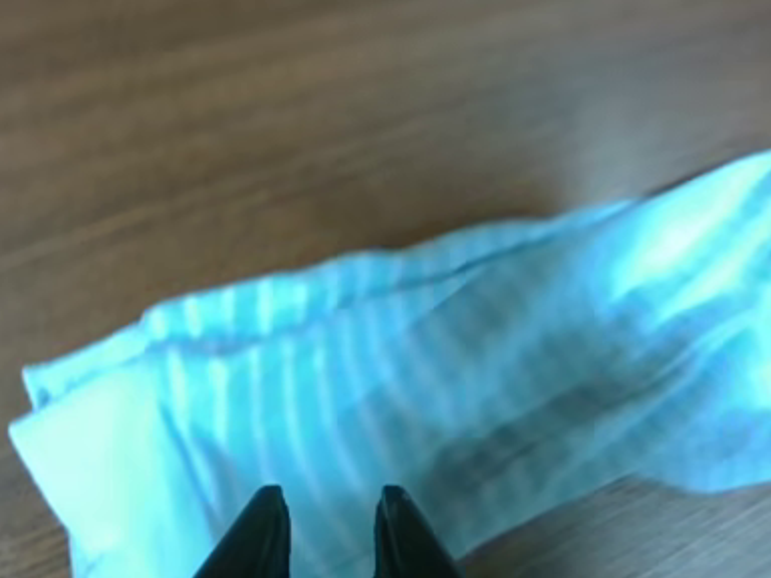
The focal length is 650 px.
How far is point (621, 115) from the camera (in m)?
0.238
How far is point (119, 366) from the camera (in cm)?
16.7
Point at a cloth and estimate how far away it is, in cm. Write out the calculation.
Location: (655, 338)
Opposite edges: (449, 236), (520, 523)
Apparent span = sqrt((520 - 449)^2 + (523 - 236)^2) = 296 px
Real span: about 9.0 cm
Depth = focal length * real span / apparent span = 650 * 9.0 / 296 = 19.8 cm
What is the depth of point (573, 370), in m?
0.209
